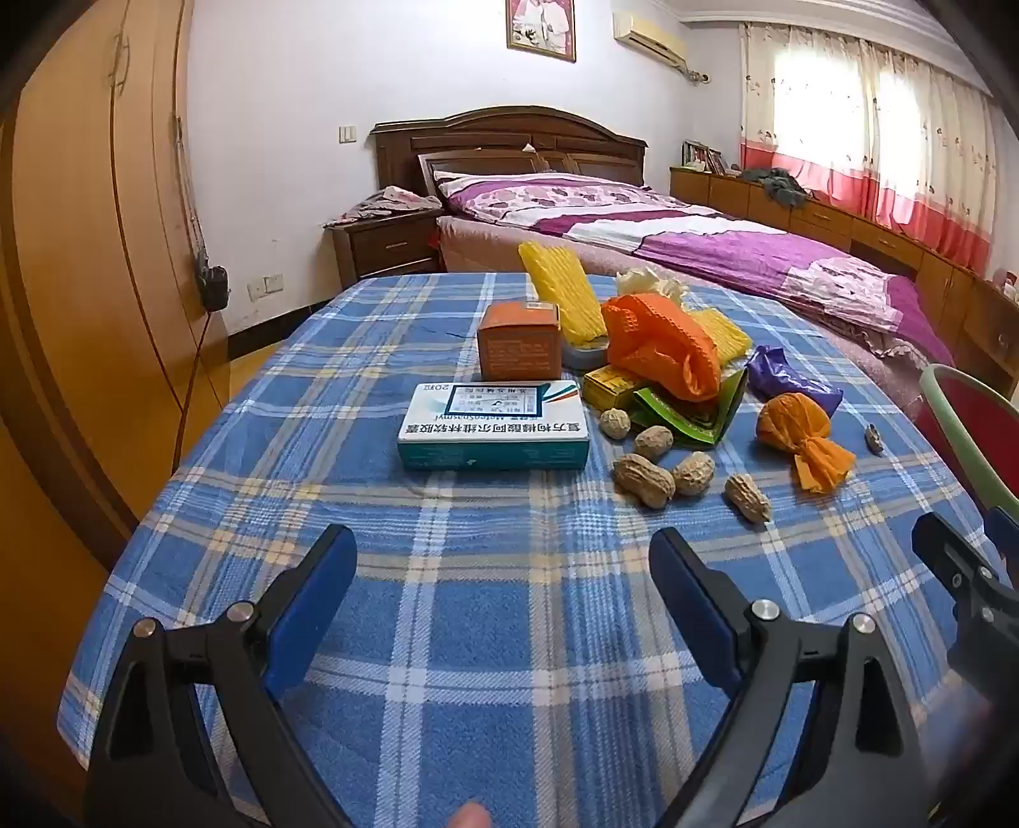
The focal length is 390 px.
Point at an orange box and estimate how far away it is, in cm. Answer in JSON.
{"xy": [520, 341], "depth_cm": 20.4}
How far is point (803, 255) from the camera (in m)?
1.02
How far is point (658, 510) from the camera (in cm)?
16.4
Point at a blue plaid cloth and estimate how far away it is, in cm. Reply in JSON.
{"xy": [497, 574], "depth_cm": 14.2}
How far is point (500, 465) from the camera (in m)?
0.18
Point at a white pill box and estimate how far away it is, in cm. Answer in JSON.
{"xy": [494, 424], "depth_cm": 18.5}
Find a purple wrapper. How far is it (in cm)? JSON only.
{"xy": [790, 376], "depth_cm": 22.0}
